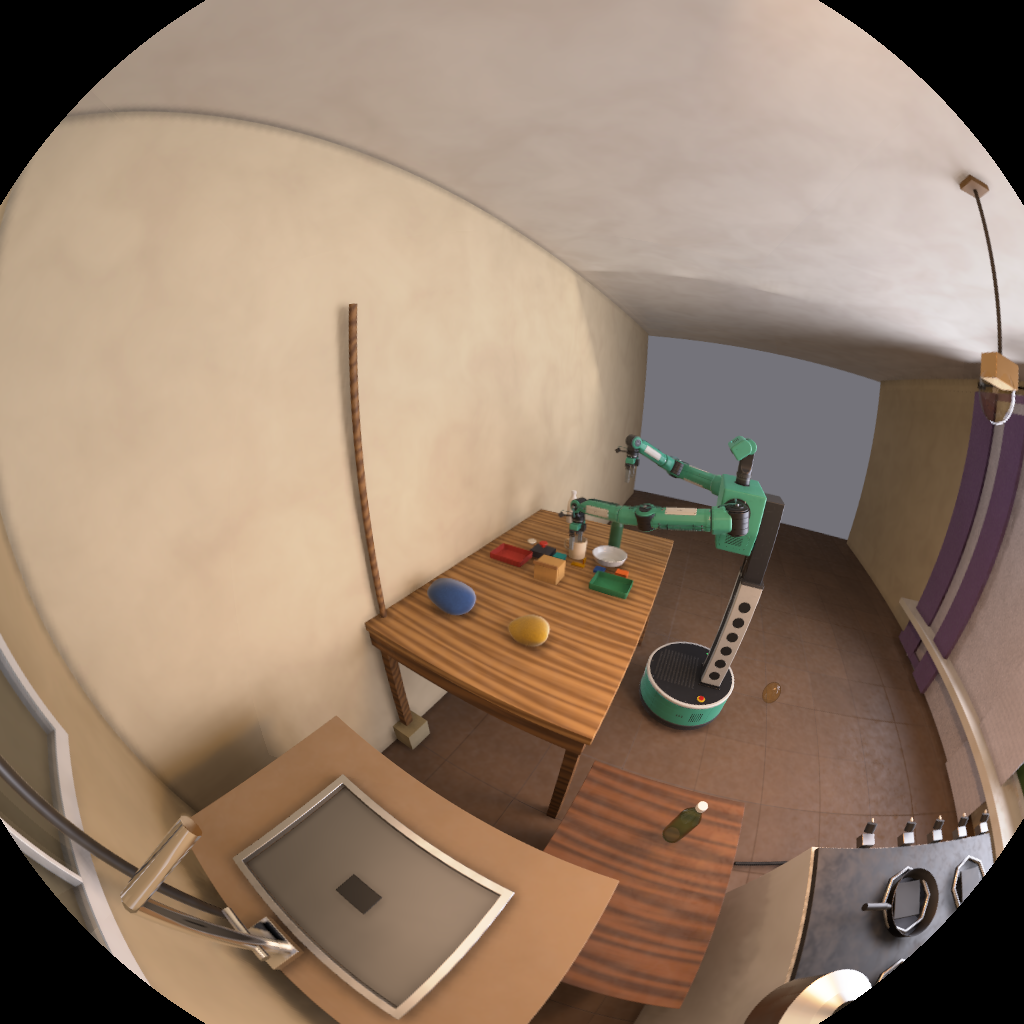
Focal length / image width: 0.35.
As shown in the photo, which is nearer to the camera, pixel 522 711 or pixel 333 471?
pixel 522 711

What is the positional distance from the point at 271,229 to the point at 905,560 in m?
5.611

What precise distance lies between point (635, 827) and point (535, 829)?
2.611 ft

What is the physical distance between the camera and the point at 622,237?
153.5 centimetres

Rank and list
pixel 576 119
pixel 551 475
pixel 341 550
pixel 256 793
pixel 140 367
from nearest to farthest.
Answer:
pixel 140 367 < pixel 256 793 < pixel 576 119 < pixel 341 550 < pixel 551 475

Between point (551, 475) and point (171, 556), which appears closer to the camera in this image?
point (171, 556)

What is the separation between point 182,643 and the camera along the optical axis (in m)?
0.678

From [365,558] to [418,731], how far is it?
40.70 inches

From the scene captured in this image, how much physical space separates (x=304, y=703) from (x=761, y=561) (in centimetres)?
207.5

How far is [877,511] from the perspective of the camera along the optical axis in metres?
3.169

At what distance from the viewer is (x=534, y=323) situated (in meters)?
1.983

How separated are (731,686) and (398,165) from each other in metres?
3.003

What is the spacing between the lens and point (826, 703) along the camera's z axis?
1.607m

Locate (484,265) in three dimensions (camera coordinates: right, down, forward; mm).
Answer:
(-134, -1199, 1463)

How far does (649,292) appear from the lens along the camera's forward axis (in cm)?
260.1

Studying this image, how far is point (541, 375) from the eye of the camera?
2.202 m

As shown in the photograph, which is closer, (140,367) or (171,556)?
(140,367)

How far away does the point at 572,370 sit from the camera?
2615mm

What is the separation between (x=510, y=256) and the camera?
1609mm

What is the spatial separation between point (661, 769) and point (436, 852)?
5.015ft

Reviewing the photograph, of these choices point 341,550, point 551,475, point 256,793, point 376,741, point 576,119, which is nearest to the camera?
point 256,793

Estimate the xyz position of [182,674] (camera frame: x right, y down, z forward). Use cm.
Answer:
(-98.1, 48.4, 67.0)

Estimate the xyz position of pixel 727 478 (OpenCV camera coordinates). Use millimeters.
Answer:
(1033, -161, 1507)
